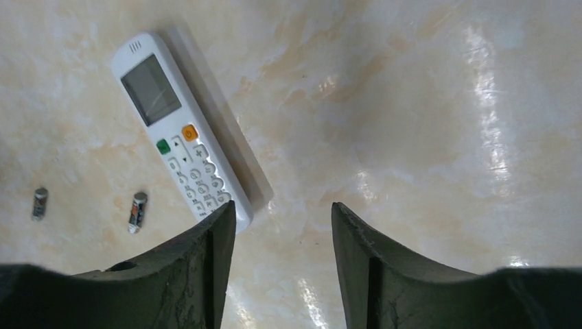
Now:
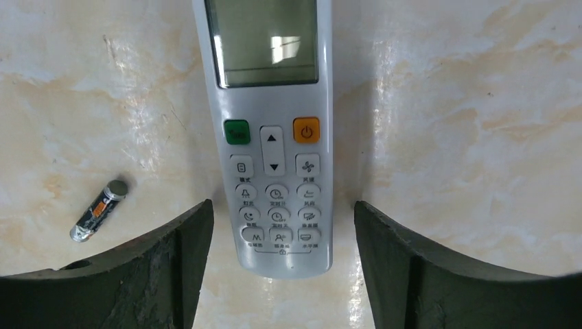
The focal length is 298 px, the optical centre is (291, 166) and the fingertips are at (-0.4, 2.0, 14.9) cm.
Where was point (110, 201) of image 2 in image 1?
[138, 205]
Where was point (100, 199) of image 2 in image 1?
[133, 204]
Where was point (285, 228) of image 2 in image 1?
[210, 197]
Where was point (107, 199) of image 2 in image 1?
[136, 203]
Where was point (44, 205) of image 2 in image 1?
[117, 216]
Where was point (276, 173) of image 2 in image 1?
[188, 163]
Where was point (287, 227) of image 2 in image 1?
[210, 196]
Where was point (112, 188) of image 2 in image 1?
[136, 196]
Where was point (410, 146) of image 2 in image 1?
[275, 126]
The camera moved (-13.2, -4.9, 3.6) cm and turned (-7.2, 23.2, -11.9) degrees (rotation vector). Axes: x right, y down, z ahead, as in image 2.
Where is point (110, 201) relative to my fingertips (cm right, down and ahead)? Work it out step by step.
In image 1: (138, 205)
Lens distortion: small
Without the rotation = (138, 205) rotated by (7.2, -23.2, 11.9) degrees = (-71, 114)
Disparity in x = -71 − 110 = -181 px
Pixels from centre = -71 − 291 = -362 px
Depth = (focal length × move right − pixels from centre × move ahead) / disparity = (298 × (-13.2) − (-362) × 3.6) / (-181) = (-3933.6 − (-1303.2)) / (-181) = -2630.4 / (-181) = 14.5 cm
Right of the camera = (x − centre x) × depth / focal length = (110 − 291) × 14.5 / 298 = -8.8 cm
Down from the camera = (y − centre y) × depth / focal length = (201 − 166) × 14.5 / 298 = 1.7 cm
Offset = (right, down, depth) − fingertips = (-8.8, 1.7, 14.5) − (-0.4, 2.0, 14.9) = (-8.4, -0.3, -0.4) cm
Would the fingertips close on that exact spot? no
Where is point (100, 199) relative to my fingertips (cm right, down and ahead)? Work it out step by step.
In image 1: (133, 204)
Lens distortion: small
Without the rotation = (133, 204) rotated by (7.2, -23.2, 11.9) degrees = (-80, 111)
Disparity in x = -80 − 100 = -180 px
Pixels from centre = -80 − 291 = -371 px
Depth = (focal length × move right − pixels from centre × move ahead) / disparity = (298 × (-13.2) − (-371) × 3.6) / (-180) = (-3933.6 − (-1335.6)) / (-180) = -2598 / (-180) = 14.4 cm
Right of the camera = (x − centre x) × depth / focal length = (100 − 291) × 14.4 / 298 = -9.2 cm
Down from the camera = (y − centre y) × depth / focal length = (199 − 166) × 14.4 / 298 = 1.6 cm
Offset = (right, down, depth) − fingertips = (-9.2, 1.6, 14.4) − (-0.4, 2.0, 14.9) = (-8.8, -0.4, -0.5) cm
Would the fingertips close on that exact spot? no
